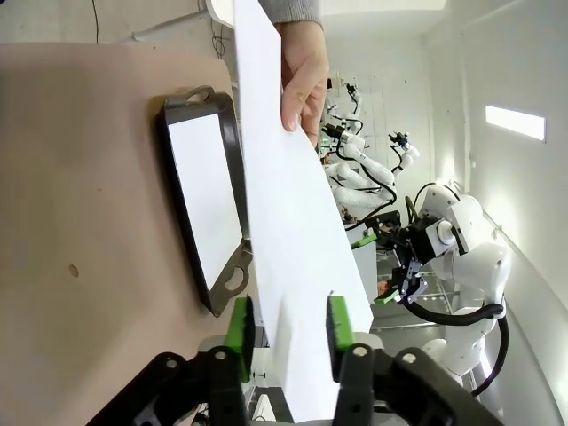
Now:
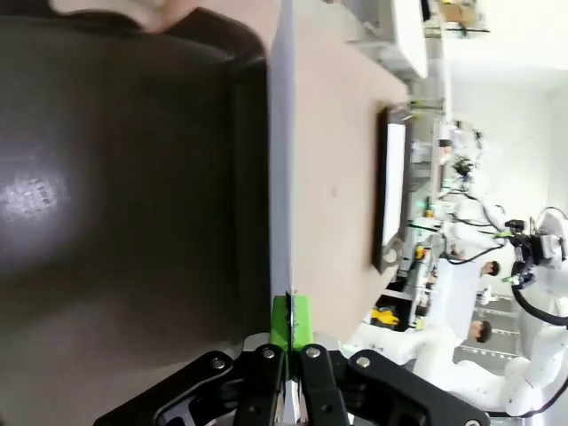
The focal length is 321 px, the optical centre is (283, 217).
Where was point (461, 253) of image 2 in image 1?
[353, 215]
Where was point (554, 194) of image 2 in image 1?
[442, 133]
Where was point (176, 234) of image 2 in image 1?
out of view
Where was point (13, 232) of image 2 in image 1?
out of view
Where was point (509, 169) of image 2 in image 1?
[391, 117]
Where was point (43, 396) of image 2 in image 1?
out of view
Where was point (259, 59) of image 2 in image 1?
out of view
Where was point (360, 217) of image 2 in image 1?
[155, 267]
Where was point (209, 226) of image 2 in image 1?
out of view
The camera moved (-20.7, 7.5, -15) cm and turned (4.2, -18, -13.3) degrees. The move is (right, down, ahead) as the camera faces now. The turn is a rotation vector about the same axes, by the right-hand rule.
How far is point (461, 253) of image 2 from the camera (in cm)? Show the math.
Same point in image 1: (353, 215)
Lens distortion: too large to triangulate
Depth ≈ 226.9 cm
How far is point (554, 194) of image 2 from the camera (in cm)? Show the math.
Same point in image 1: (442, 133)
Lens distortion: too large to triangulate
Depth ≈ 341.7 cm
